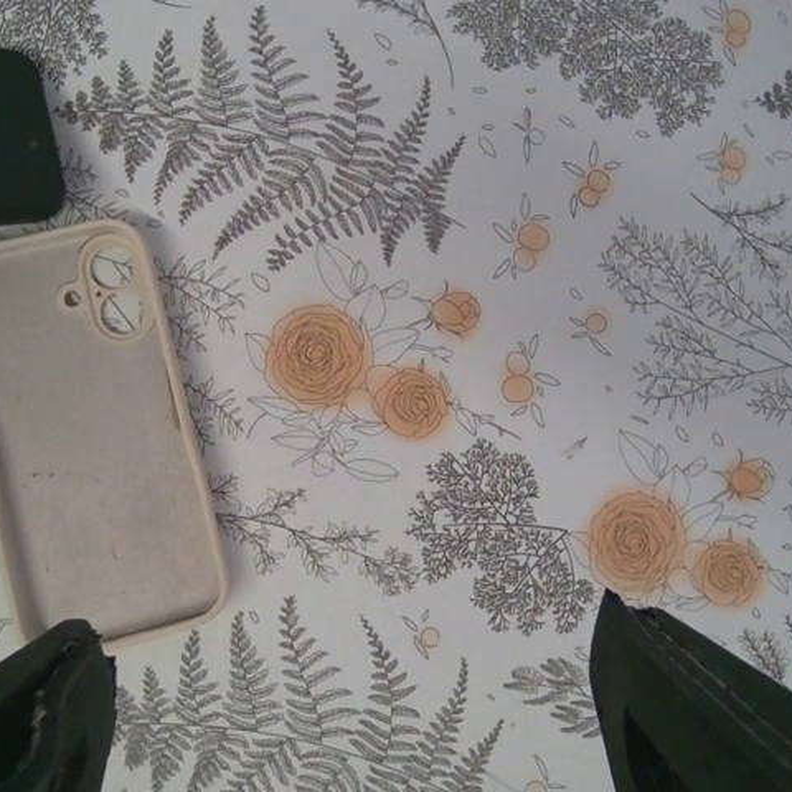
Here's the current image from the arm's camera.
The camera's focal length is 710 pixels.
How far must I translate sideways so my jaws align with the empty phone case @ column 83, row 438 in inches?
Roughly 4.2 in to the left.
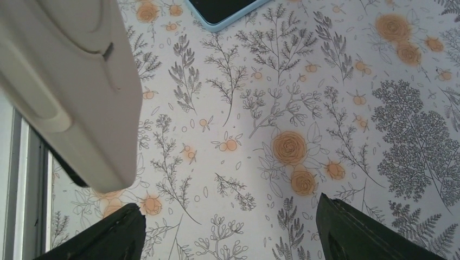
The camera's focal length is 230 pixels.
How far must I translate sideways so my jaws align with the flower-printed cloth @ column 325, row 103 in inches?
Roughly 4.2 in to the right.
